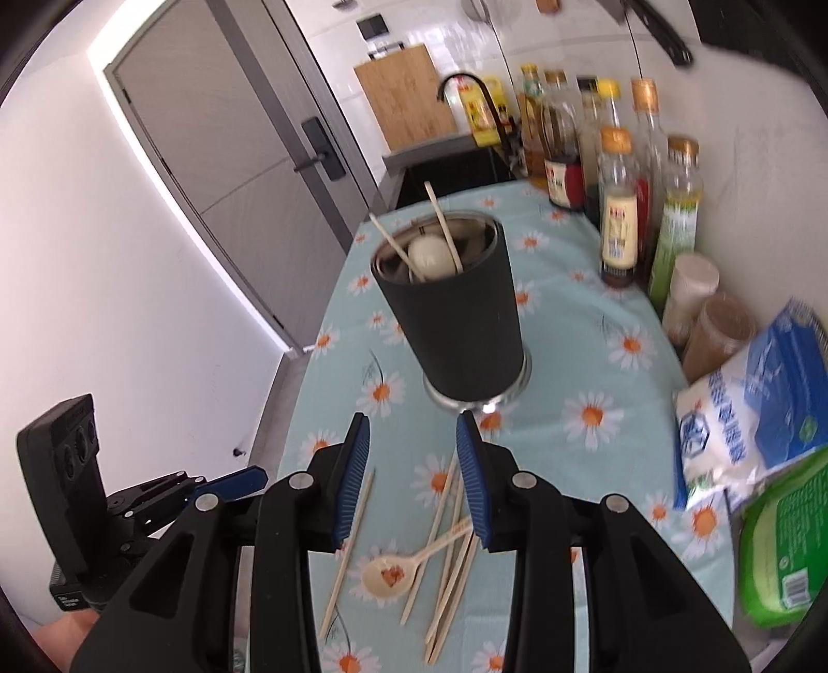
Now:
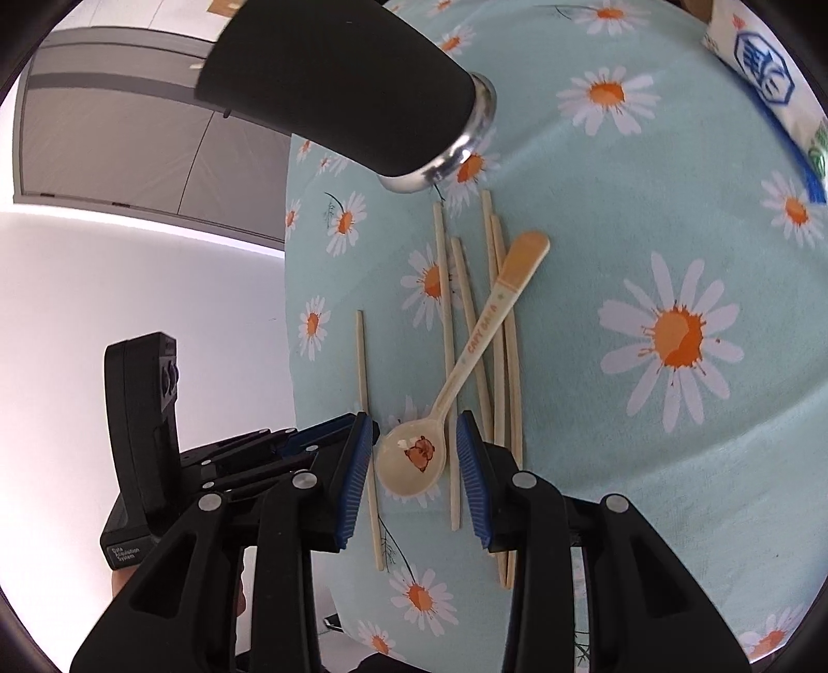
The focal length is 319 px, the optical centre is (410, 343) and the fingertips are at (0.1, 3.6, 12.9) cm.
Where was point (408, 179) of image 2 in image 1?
[446, 401]
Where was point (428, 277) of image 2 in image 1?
[436, 477]
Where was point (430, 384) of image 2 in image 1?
[413, 539]
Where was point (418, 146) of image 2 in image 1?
[465, 384]
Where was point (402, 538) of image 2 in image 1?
[351, 622]
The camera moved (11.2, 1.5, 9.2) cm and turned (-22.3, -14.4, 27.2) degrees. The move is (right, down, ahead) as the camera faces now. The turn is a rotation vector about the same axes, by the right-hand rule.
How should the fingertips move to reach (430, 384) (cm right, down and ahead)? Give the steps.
In image 1: (413, 539)
Lens distortion: too large to triangulate
Estimated depth ≈ 18.1 cm
Right of the camera = (x - centre x) · depth / focal length = (430 - 410) · 18.1 / 319 = 1.1 cm
Down from the camera = (y - centre y) · depth / focal length = (384 - 343) · 18.1 / 319 = 2.3 cm
Offset = (right, down, depth) - fingertips = (1.1, 2.3, 18.1) - (0.1, 3.6, 12.9) = (1.0, -1.3, 5.2) cm
Between the fingers? no
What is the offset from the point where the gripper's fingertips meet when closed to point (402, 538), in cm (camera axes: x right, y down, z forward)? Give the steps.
In image 1: (351, 622)
Lens distortion: too large to triangulate
Estimated depth ≈ 18.2 cm
Right of the camera ≈ -0.5 cm
Down from the camera ≈ 12.8 cm
Offset = (right, down, depth) - fingertips = (-0.5, 12.8, 18.2) - (0.1, 3.6, 12.9) = (-0.6, 9.2, 5.3) cm
Between the fingers? no
